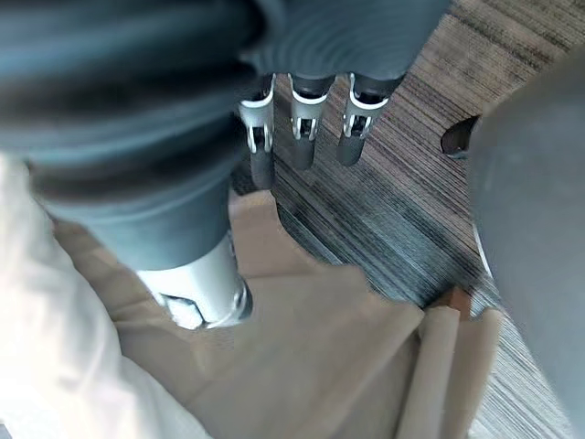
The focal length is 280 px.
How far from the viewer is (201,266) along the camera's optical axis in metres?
0.087

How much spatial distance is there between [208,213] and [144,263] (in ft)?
0.084

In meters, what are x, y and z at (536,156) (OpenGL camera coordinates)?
(0.134, 0.039, -0.146)

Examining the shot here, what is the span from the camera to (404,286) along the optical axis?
69.2cm

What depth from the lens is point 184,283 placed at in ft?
0.294

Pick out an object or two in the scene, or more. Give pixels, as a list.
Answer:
- beige bed skirt [302, 347]

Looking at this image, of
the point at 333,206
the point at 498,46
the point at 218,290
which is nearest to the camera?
the point at 218,290

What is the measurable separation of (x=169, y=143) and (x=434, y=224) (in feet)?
2.219

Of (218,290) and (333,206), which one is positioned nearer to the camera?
(218,290)

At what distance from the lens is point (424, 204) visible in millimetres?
624

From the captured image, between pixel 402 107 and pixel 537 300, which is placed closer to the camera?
pixel 537 300

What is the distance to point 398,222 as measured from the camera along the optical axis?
656mm

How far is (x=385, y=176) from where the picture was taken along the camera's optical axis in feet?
2.109

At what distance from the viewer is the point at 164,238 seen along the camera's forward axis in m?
0.064

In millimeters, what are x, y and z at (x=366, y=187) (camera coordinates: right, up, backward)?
(198, 105, -666)

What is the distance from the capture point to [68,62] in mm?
36

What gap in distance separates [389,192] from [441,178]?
107 millimetres

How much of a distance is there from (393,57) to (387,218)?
0.638m
